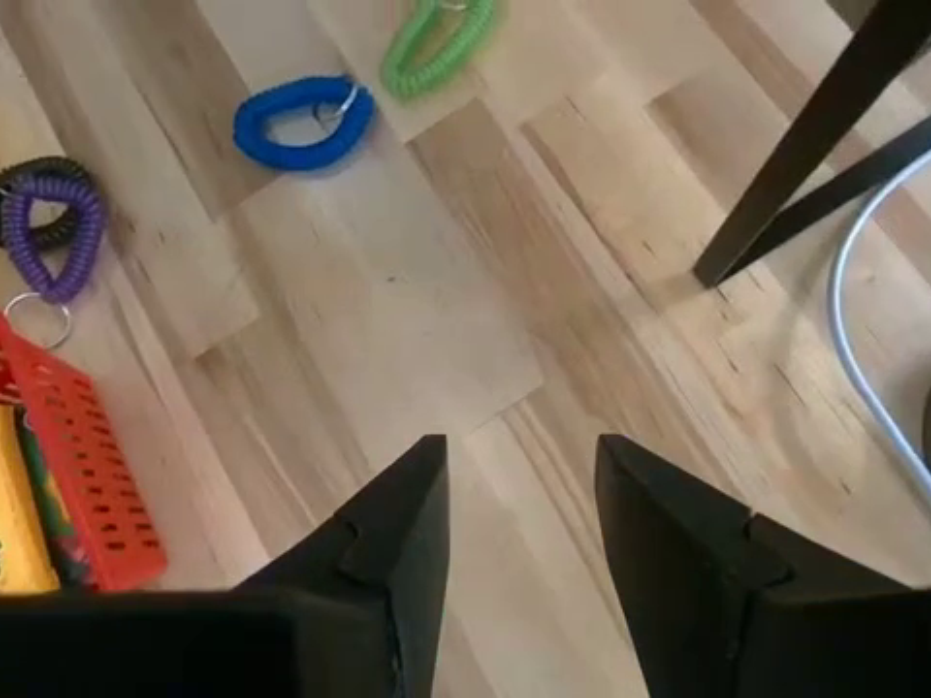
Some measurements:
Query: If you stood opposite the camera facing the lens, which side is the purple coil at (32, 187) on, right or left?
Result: Right.
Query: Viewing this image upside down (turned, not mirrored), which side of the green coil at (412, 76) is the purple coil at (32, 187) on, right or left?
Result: Right.
